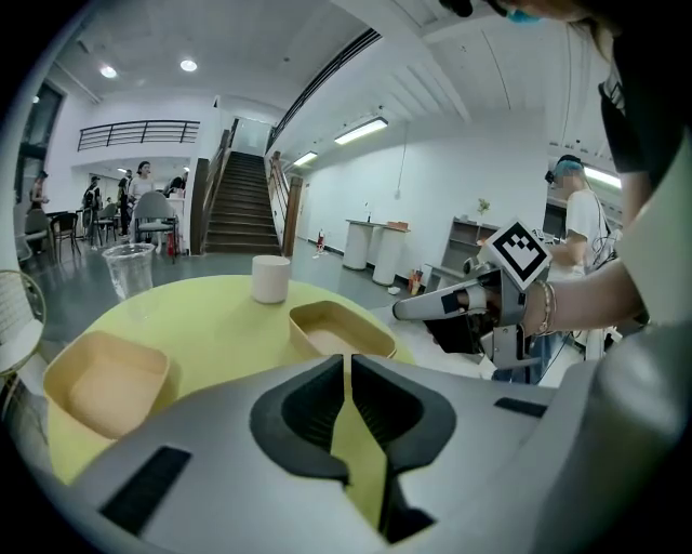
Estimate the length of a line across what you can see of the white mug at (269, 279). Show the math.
Actual size: about 8.2 cm
Edges: (251, 279), (289, 279)
Size in the image = 289 - 251 = 38 px
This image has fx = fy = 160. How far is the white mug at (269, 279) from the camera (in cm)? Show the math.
Depth = focal length * actual size / size in the image = 160 * 8.2 / 38 = 34.5 cm
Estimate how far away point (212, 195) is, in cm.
247.7
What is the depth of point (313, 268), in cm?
224.0
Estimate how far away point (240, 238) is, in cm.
236.0
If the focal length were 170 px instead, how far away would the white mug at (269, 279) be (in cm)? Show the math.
Depth = focal length * actual size / size in the image = 170 * 8.2 / 38 = 36.7 cm
